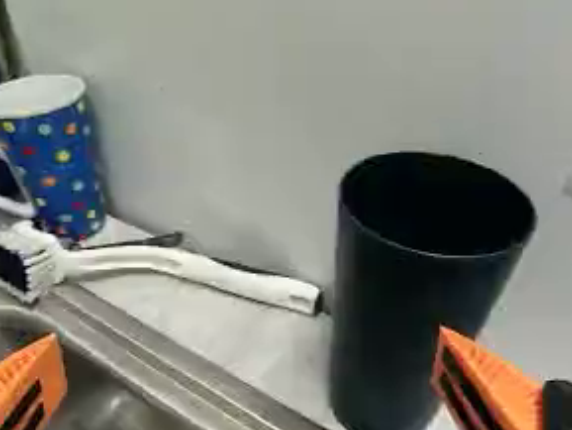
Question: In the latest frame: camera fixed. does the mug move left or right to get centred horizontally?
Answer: Right.

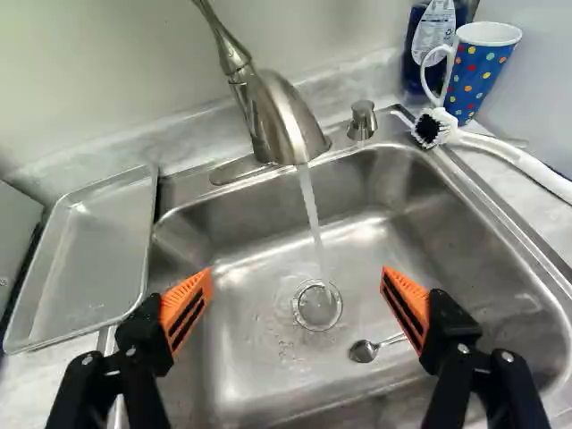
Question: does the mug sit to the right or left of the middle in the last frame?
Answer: Right.

